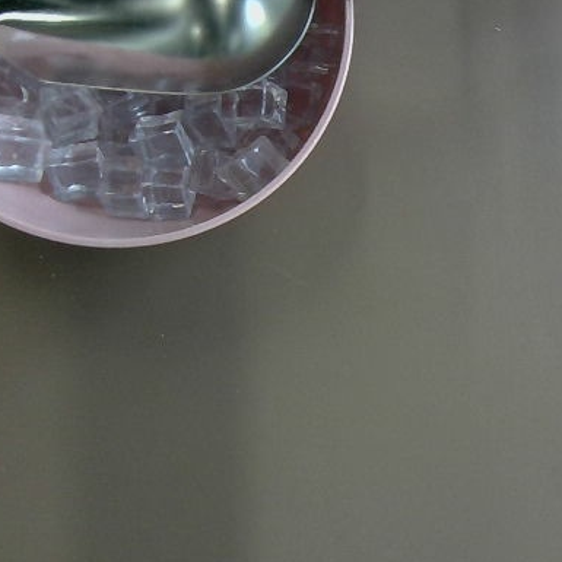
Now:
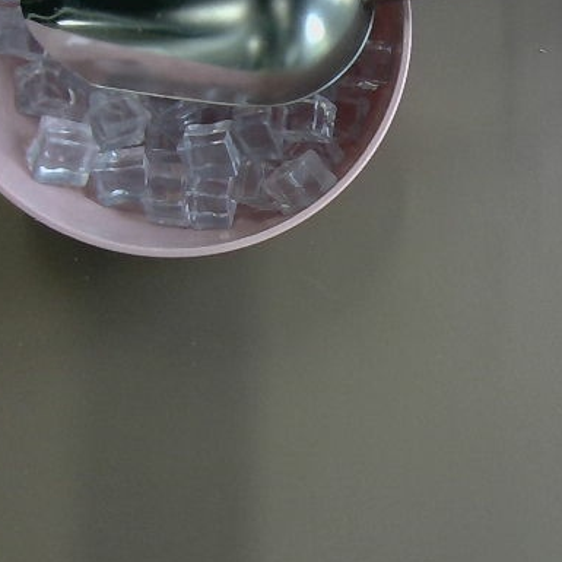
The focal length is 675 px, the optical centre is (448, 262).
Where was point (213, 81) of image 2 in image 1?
[160, 70]
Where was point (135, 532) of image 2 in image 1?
[113, 524]
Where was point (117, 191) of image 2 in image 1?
[74, 186]
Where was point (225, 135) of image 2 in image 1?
[176, 124]
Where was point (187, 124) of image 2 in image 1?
[140, 116]
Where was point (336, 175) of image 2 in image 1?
[289, 160]
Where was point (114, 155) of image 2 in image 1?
[70, 150]
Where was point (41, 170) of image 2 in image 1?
out of view
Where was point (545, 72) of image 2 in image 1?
[501, 50]
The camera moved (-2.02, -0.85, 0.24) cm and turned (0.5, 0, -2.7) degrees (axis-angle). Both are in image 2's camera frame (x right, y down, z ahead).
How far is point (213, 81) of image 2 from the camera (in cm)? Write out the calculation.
In image 1: (160, 70)
Lens distortion: small
With the camera's turn undone = (160, 70) rotated by (-0.5, 0, 2.7) degrees = (170, 63)
Shift in x = 170 - 213 = -43 px
Pixels from centre = 170 - 448 = -278 px
Depth = (focal length * move right - pixels from centre * move ahead) / shift = (675 * (-2.02) - (-278) * 0.24) / (-43) = (-1363.5 - (-66.72)) / (-43) = -1296.78 / (-43) = 30.2 cm
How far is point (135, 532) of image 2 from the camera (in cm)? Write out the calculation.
In image 1: (113, 524)
Lens distortion: small
With the camera's turn undone = (113, 524) rotated by (-0.5, 0, 2.7) degrees = (100, 515)
Shift in x = 100 - 135 = -35 px
Pixels from centre = 100 - 448 = -348 px
Depth = (focal length * move right - pixels from centre * move ahead) / shift = (675 * (-2.02) - (-348) * 0.24) / (-35) = (-1363.5 - (-83.52)) / (-35) = -1279.98 / (-35) = 36.6 cm
